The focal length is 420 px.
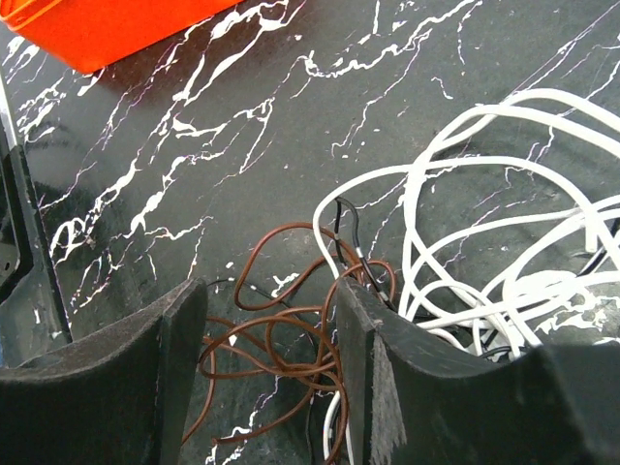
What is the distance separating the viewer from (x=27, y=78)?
1.175 feet

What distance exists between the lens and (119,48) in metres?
0.28

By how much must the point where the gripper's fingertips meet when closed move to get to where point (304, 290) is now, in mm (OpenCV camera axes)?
(13, 5, 26)

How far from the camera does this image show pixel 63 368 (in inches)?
2.63

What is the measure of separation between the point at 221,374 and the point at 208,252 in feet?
0.19

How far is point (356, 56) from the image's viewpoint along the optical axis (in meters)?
0.19

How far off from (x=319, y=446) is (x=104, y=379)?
4.39 inches

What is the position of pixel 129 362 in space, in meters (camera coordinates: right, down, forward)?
(-0.034, 0.024, 0.076)

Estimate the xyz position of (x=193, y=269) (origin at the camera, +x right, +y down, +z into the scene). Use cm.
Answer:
(-5.8, 1.9, 20.7)

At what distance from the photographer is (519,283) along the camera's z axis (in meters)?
0.14

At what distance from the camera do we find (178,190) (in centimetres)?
22.6

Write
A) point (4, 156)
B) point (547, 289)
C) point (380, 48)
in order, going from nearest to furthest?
point (547, 289) < point (380, 48) < point (4, 156)

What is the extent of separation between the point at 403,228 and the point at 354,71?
7.8cm

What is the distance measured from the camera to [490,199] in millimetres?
149

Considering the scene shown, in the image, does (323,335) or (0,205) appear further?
(0,205)

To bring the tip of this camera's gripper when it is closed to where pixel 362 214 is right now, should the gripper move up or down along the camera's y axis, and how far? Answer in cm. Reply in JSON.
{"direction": "up", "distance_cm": 2.6}

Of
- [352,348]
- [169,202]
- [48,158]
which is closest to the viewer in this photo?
[352,348]

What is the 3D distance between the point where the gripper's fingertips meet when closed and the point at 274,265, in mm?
36

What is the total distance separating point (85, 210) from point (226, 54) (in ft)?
0.44

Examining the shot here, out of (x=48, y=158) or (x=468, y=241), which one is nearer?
(x=468, y=241)

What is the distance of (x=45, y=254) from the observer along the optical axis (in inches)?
10.96

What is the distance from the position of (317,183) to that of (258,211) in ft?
0.10

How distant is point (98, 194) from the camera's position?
26.2 cm

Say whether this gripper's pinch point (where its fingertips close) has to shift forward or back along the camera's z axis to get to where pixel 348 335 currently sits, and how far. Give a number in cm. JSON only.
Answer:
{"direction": "back", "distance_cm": 2.9}

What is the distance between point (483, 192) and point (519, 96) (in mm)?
33

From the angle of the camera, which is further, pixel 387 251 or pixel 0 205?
pixel 0 205

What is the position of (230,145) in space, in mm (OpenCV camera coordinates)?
(-41, -45, 216)
